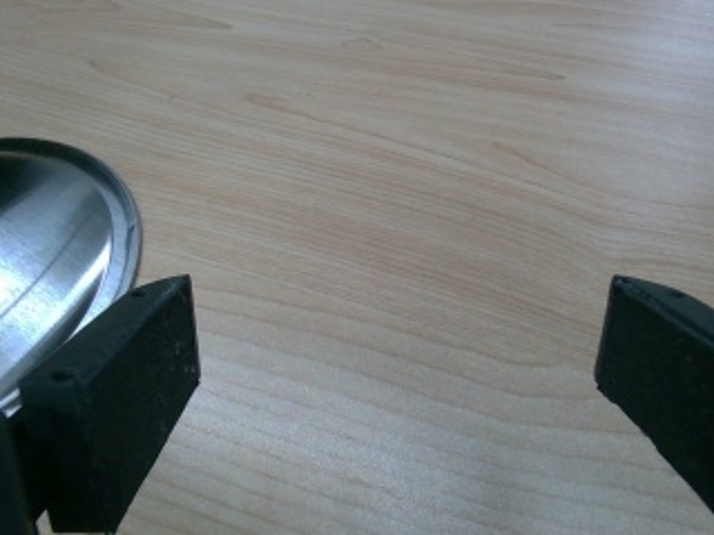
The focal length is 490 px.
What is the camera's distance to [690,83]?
224 millimetres

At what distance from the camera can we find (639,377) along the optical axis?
3.41 inches

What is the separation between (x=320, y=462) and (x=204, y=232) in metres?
0.094

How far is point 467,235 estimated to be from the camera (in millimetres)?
175

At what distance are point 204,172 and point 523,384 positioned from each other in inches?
5.65

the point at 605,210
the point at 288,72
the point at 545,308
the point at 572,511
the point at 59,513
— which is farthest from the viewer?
the point at 288,72

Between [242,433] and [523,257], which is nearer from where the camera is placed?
[242,433]

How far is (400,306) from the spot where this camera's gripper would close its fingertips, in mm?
48

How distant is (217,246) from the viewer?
0.576ft

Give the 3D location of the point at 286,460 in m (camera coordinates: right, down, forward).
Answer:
(-0.019, 0.053, 0.133)

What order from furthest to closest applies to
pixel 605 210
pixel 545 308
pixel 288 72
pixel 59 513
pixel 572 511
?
1. pixel 288 72
2. pixel 605 210
3. pixel 545 308
4. pixel 572 511
5. pixel 59 513

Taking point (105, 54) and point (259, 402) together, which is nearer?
point (259, 402)

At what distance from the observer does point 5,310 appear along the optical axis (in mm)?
160

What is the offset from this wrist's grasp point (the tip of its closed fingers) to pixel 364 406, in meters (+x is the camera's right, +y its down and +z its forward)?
(-0.006, 0.034, 0.028)

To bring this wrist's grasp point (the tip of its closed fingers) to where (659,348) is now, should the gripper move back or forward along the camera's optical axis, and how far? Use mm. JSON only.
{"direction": "back", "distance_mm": 32}

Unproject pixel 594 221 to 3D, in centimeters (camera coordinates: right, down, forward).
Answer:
(8.7, -1.7, 17.8)

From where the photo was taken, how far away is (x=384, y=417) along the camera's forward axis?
13.9cm

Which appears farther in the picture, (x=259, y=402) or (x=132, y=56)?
(x=132, y=56)

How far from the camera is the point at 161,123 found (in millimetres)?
215

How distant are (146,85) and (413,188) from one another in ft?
0.466

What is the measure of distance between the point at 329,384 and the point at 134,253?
0.086 meters

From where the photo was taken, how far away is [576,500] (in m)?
0.125

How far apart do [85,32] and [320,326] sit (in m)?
0.224

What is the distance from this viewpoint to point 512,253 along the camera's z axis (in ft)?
0.560

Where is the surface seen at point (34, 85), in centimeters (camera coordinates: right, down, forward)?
(-15.6, -8.8, 23.3)

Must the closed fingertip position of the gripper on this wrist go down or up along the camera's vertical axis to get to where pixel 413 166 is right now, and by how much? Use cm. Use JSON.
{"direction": "up", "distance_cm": 4.7}

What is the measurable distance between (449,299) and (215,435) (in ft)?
0.273
